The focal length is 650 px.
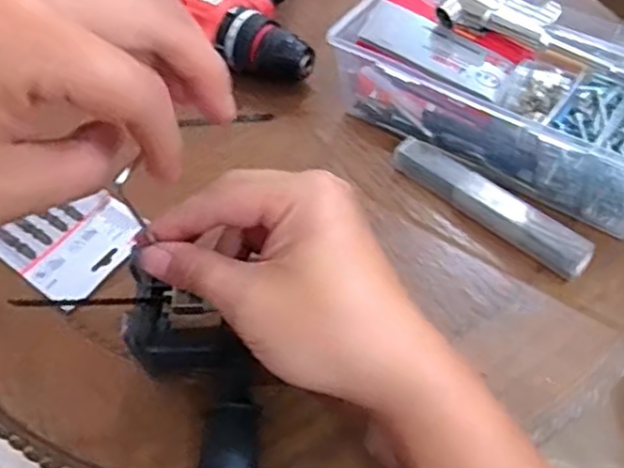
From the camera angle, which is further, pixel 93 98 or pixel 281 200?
pixel 281 200

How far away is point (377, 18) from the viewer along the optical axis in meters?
0.473

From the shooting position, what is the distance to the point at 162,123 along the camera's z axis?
23.6cm

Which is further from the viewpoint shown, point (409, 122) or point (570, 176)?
point (409, 122)

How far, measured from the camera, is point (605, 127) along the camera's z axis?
0.387 meters

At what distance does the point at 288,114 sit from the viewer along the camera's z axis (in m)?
0.515

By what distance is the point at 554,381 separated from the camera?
0.364m

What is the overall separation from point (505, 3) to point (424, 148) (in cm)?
11.6

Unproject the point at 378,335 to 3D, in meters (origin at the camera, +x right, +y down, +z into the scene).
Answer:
(0.027, 0.040, 0.263)

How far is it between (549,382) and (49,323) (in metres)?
0.306

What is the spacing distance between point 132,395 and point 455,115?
0.272m

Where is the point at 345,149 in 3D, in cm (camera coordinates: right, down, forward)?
(2.5, -6.4, 48.7)

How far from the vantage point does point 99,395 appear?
0.397 meters

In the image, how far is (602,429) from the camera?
92.5cm

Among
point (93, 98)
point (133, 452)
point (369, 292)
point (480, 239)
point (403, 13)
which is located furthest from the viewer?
point (403, 13)

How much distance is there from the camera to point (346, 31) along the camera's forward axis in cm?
46.8

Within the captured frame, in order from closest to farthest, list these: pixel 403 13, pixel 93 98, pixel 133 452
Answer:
1. pixel 93 98
2. pixel 133 452
3. pixel 403 13

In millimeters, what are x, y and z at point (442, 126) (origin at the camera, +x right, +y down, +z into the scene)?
(92, -76, 449)

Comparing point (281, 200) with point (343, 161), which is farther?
point (343, 161)

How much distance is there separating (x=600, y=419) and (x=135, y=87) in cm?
90.9

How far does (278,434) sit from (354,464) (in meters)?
0.045

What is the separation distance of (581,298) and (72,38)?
321 mm

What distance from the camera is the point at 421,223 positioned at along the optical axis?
0.435 metres
